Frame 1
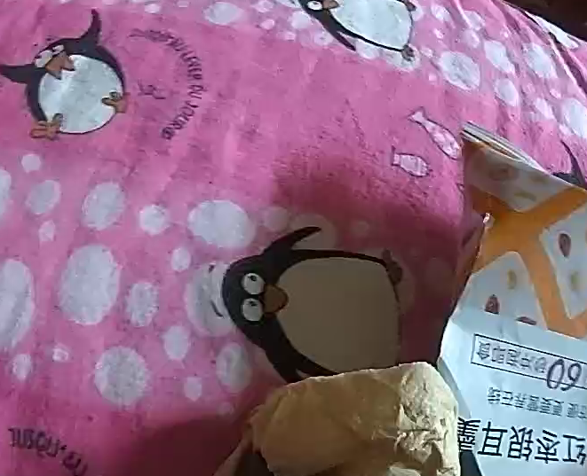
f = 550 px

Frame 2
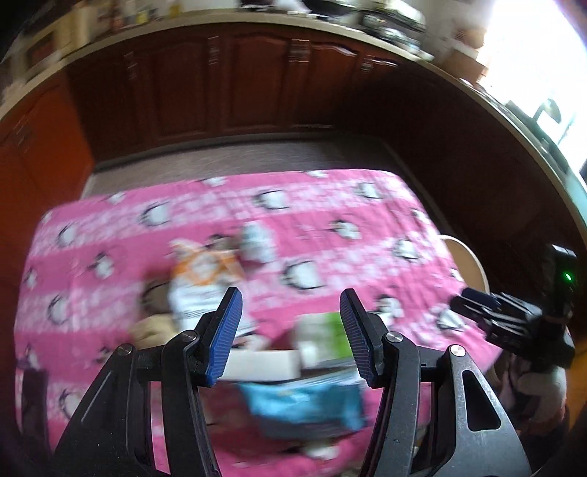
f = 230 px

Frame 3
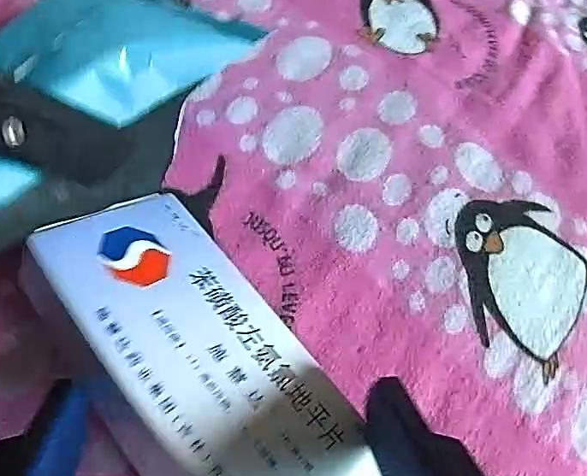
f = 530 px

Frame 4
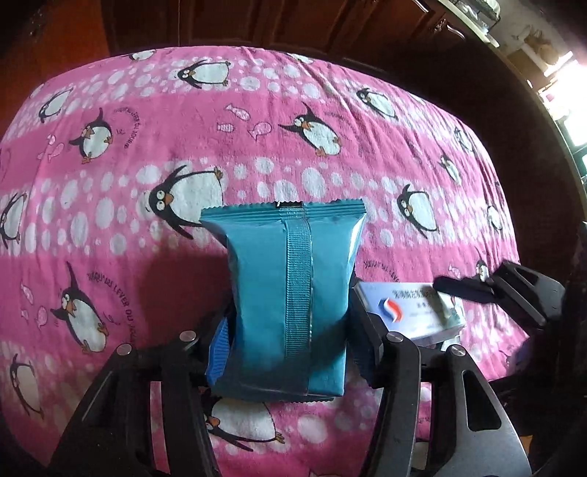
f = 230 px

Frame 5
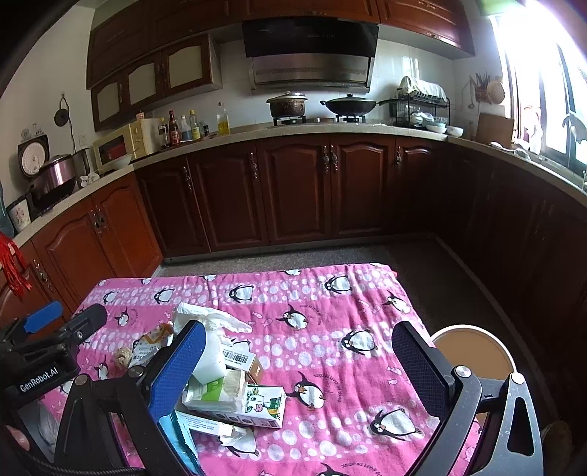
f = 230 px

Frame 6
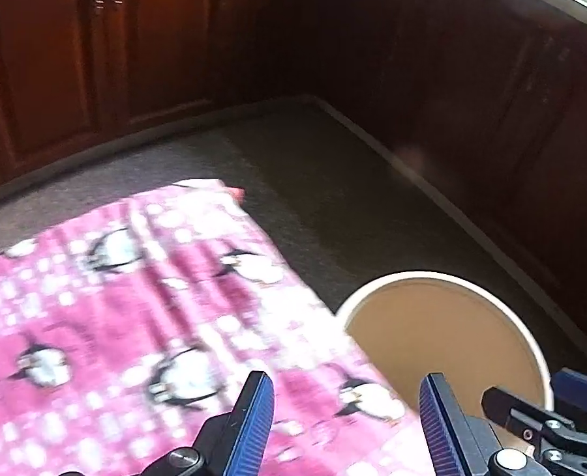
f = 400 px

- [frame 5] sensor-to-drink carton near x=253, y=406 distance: 220 millimeters
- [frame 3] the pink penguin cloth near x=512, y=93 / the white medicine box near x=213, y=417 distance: 152 millimeters
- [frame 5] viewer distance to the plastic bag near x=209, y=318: 312 millimeters
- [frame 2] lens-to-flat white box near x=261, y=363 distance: 184 millimeters
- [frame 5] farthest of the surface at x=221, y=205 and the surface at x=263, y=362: The surface at x=221, y=205
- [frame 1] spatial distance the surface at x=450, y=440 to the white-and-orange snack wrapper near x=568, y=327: 58 millimeters
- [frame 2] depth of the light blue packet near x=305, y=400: 164 millimeters
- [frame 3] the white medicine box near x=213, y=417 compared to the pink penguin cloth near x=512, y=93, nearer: The white medicine box
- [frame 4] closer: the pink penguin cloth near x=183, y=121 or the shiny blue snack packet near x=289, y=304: The shiny blue snack packet
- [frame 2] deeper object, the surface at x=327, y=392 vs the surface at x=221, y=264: The surface at x=221, y=264
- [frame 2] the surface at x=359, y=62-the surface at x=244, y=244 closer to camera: The surface at x=244, y=244
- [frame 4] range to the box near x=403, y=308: 137 millimeters
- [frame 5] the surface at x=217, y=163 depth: 1133 millimeters
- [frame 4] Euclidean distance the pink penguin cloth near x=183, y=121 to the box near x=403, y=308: 214 millimeters
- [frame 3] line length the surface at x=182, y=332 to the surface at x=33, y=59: 80 millimeters
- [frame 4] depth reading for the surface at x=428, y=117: 246 millimeters
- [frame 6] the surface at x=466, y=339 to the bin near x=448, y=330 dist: 27 millimeters
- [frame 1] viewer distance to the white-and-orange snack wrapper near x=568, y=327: 132 millimeters
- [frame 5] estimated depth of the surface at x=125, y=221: 1020 millimeters
